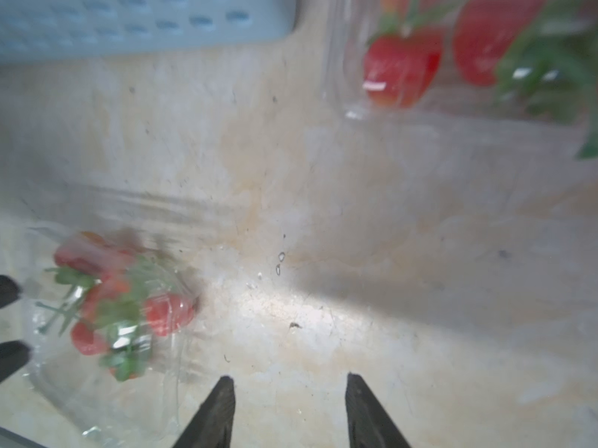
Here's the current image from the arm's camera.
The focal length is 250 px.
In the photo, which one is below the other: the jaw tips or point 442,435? point 442,435
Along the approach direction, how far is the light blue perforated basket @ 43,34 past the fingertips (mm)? 64 millimeters
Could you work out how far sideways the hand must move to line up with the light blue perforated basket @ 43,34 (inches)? left by 4.1 inches
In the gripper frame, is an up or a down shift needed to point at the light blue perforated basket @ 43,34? up
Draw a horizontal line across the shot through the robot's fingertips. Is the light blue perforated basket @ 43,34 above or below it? above
